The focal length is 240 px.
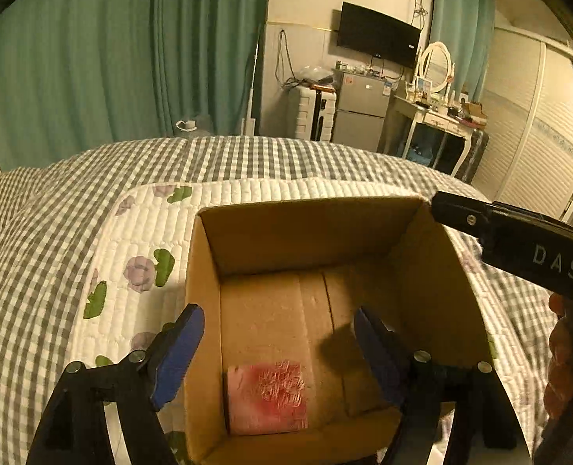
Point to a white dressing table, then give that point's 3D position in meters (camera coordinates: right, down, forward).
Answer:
(436, 117), at (1.209, -0.941, 1.510)

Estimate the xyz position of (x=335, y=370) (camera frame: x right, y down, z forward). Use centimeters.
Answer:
(5.0, 13.6, 20.9)

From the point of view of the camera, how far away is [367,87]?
4.795 feet

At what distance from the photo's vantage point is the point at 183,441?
13.8cm

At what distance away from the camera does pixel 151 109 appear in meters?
1.615

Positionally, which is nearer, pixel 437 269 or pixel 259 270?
pixel 437 269

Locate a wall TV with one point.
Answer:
(377,33)

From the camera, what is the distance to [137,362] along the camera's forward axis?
0.208ft

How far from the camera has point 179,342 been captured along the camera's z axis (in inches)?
3.22

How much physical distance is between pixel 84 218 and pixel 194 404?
0.298m

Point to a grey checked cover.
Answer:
(33, 231)

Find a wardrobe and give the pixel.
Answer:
(539, 134)

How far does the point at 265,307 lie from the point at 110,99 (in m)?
1.518

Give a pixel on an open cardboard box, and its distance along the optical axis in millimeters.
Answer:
(205,289), 189 millimeters

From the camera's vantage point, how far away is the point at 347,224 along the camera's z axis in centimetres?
22.9

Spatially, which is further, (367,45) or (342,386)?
(367,45)

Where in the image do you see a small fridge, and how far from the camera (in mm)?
[362, 109], 1575 mm

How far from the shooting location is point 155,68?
4.727ft

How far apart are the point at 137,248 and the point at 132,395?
0.845 ft

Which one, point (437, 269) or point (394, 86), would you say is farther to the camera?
point (394, 86)

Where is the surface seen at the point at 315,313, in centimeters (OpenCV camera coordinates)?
(3.2, 8.7, 25.0)

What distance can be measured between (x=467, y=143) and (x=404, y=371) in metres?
2.463

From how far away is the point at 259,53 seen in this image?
1.573 meters
